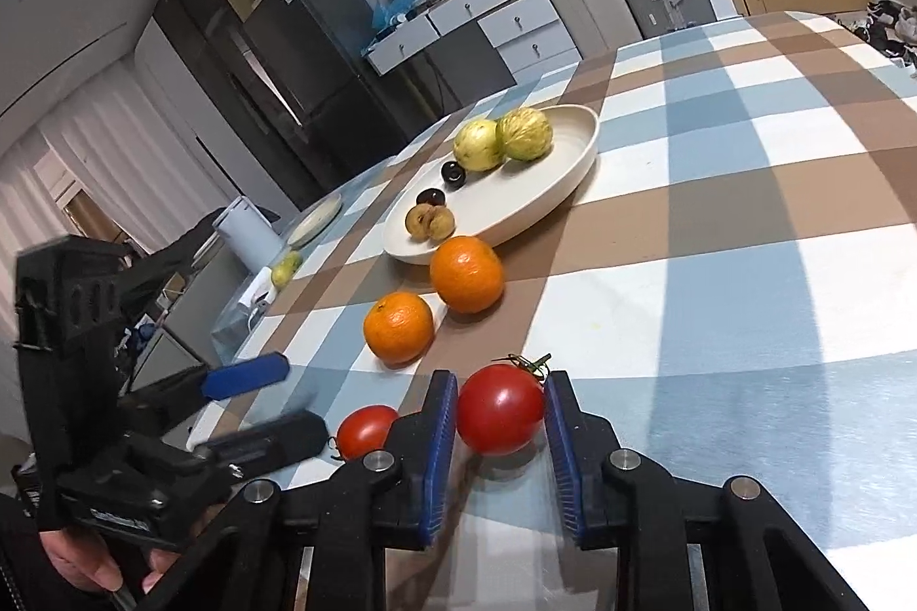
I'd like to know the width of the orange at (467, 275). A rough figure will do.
Roughly 4 centimetres.
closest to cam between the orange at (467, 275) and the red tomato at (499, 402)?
The red tomato.
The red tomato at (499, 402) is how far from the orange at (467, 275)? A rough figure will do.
Roughly 10 centimetres.
